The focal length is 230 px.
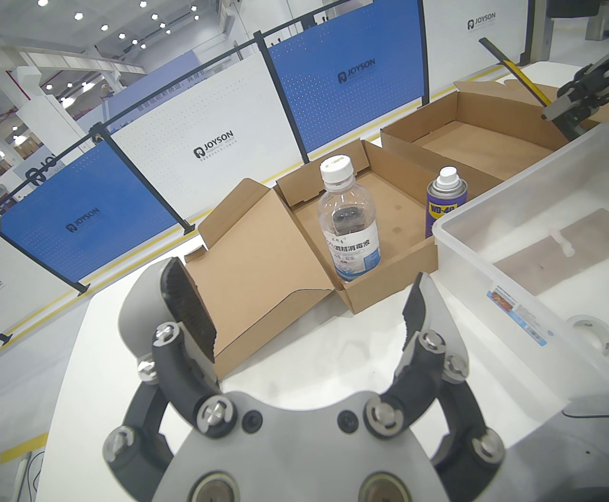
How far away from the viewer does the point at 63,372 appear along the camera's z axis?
1708 millimetres

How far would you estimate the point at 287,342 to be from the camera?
31.9cm

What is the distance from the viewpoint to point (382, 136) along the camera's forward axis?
18.65 inches

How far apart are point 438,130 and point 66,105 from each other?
4178mm

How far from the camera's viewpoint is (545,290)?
0.241 meters

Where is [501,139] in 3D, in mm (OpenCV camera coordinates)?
(404, -245, 428)

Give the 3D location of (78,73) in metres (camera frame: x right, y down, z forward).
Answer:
(-2.822, -2.382, 2.575)

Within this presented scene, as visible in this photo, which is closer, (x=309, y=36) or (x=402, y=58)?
(x=309, y=36)

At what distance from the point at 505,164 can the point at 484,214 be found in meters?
0.234

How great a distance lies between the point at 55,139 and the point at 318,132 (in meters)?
2.809

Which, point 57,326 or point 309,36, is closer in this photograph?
point 309,36

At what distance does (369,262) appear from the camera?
28.1cm

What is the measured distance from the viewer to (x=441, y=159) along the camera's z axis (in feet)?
1.183

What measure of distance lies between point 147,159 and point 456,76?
3308 mm

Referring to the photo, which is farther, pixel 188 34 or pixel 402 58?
pixel 188 34

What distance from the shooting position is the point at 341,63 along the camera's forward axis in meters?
1.995

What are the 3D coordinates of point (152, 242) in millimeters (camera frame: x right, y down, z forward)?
(-1671, -209, 2530)

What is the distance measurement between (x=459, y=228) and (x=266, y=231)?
288 millimetres

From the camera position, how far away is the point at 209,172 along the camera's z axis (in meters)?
2.265

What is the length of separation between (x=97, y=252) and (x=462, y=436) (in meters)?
3.249

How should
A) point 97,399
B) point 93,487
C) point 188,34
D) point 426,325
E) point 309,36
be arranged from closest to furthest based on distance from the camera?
point 426,325, point 93,487, point 97,399, point 309,36, point 188,34

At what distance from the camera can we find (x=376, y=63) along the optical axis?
206.4 centimetres

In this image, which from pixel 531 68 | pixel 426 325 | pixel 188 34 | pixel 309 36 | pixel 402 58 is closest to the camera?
pixel 426 325
